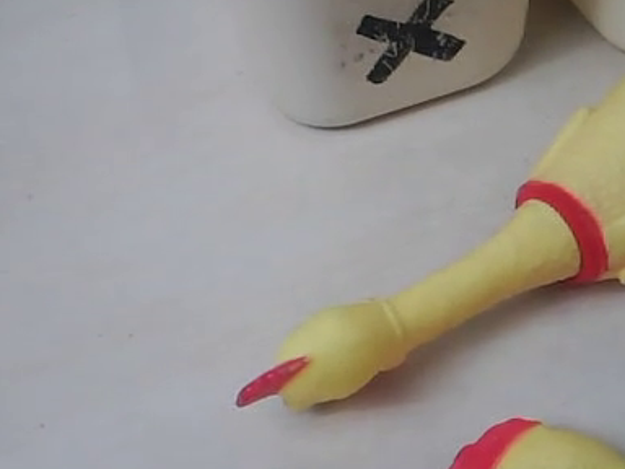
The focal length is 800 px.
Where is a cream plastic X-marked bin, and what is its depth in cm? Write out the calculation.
Position in the image: (342, 57)
Edges: (244, 48), (516, 48)
Size in the image = 516 − 244 = 272 px
True size ≈ 15.2 cm
Distance from the camera = focal length × true size / size in the image = 800 × 15.2 / 272 = 44.7 cm
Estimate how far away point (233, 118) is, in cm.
48.2
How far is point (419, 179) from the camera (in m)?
0.435
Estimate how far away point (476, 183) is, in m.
0.428
